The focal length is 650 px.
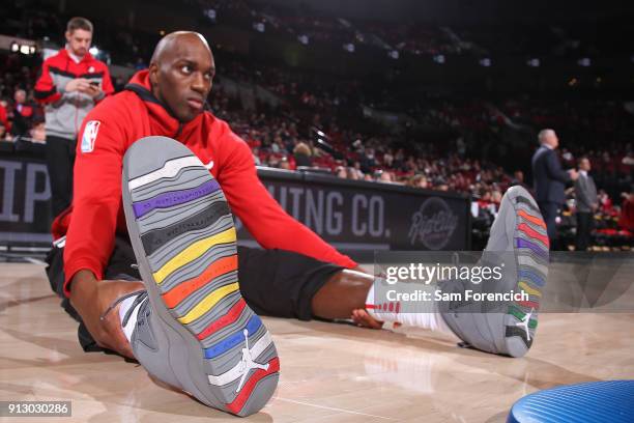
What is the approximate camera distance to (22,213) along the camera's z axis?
13.1ft

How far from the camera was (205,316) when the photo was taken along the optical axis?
3.08 feet

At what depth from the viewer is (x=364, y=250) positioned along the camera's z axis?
17.8ft

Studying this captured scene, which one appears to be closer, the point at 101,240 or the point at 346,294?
the point at 101,240

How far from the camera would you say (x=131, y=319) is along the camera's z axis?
1188 millimetres

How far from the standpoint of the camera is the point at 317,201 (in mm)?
5188

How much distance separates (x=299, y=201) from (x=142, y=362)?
3997 mm

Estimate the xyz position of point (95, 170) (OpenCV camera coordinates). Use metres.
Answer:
(-0.53, -0.10, 1.56)

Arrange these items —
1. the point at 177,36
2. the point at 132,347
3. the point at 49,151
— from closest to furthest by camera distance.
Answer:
the point at 132,347
the point at 177,36
the point at 49,151

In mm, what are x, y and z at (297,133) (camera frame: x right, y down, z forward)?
(-483, -1971, 16406)

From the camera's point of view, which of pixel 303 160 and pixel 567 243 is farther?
pixel 567 243

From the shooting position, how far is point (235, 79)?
16719 mm

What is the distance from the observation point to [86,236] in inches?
56.5

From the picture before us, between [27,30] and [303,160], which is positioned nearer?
[303,160]

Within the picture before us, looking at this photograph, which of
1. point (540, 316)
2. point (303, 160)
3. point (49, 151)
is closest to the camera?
point (540, 316)

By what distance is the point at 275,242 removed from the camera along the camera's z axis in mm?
2039

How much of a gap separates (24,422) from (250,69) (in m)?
17.8

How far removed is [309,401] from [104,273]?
671mm

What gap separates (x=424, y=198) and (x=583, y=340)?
4.24 metres

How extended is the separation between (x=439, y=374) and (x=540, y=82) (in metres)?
21.2

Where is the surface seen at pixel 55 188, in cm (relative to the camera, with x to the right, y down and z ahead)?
(-131, -12, 325)

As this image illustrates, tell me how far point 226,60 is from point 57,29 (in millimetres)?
4836

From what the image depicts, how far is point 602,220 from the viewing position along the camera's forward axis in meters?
9.14
